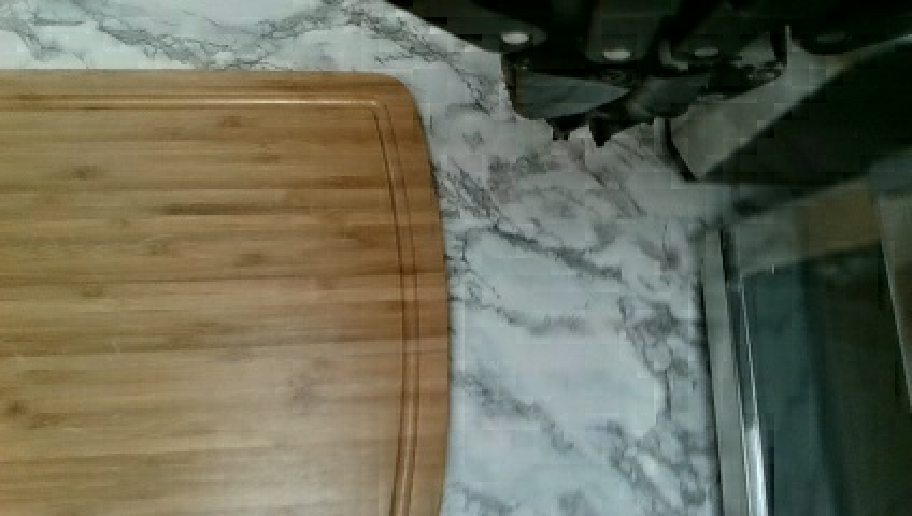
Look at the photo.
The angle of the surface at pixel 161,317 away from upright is 90°.
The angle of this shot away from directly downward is 14°.
